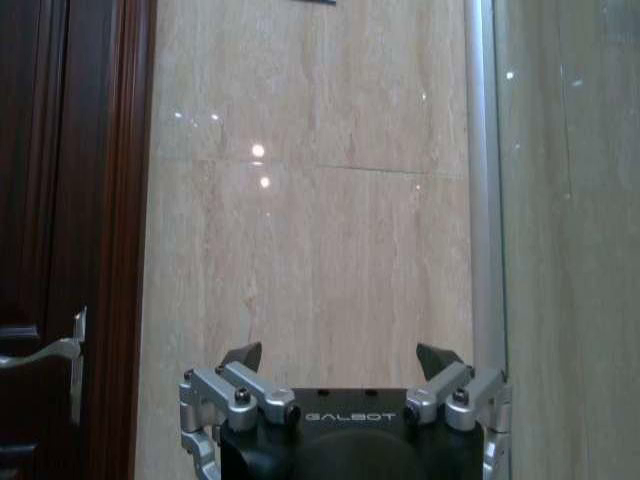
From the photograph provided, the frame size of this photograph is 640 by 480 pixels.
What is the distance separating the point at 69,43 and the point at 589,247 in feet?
3.118

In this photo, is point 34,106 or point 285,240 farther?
point 34,106

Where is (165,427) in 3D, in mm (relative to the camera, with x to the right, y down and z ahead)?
(-220, 191, 447)

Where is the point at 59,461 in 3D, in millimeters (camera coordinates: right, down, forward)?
(-420, 260, 511)

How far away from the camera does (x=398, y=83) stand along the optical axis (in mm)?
543

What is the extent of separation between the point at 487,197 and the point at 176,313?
492 mm

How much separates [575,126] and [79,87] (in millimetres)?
875

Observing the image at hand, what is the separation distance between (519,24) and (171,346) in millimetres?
680

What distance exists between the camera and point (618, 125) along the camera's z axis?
1.895ft

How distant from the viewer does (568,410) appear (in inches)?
20.61

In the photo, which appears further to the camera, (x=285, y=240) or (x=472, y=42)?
(x=472, y=42)

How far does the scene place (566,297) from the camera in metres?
0.542

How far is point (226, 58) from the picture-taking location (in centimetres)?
50.7

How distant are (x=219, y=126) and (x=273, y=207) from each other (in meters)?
0.125

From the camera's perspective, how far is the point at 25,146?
549 mm

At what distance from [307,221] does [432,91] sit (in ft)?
0.902

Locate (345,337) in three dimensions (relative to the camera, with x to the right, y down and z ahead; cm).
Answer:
(3.4, 10.6, 49.3)

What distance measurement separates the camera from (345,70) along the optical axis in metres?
0.532

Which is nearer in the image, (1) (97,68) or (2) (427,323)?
(2) (427,323)

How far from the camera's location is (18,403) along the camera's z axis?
0.511 meters

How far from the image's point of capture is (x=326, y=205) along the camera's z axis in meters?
0.507
